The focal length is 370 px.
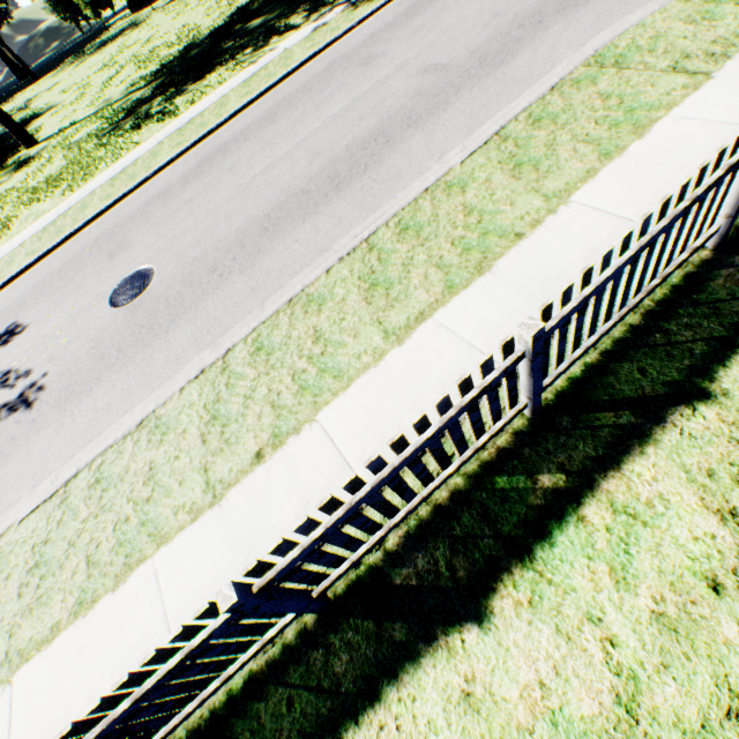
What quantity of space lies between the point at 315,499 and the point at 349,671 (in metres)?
1.36

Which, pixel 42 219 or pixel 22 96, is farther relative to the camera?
pixel 22 96

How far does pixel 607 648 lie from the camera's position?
2.44 meters

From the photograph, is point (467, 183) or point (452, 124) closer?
point (467, 183)

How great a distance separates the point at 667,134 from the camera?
449cm

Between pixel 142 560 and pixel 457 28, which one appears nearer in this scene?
pixel 142 560

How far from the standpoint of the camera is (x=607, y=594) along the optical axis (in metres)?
2.57

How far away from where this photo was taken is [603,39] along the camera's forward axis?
6238 millimetres

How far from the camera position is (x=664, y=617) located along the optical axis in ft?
7.93

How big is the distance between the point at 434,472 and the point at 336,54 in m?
12.8

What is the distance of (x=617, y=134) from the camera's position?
15.7ft

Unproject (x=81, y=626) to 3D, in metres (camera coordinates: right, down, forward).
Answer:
(-2.96, 2.64, 3.79)

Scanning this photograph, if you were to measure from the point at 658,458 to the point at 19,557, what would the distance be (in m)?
7.03

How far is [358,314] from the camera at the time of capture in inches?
186

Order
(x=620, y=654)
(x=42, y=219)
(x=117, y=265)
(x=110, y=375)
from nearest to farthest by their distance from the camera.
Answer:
(x=620, y=654) → (x=110, y=375) → (x=117, y=265) → (x=42, y=219)

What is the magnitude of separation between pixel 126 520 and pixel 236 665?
2.34m

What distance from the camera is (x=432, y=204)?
5383 millimetres

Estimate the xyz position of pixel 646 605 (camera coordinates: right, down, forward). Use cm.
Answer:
(185, 158, 248)

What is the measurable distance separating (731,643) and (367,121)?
913 centimetres

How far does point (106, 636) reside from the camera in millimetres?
3631

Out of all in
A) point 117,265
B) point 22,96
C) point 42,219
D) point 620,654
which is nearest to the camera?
point 620,654

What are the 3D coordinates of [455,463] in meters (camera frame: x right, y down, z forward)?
(0.73, 0.79, 3.12)

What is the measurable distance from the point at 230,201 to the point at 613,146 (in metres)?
7.10
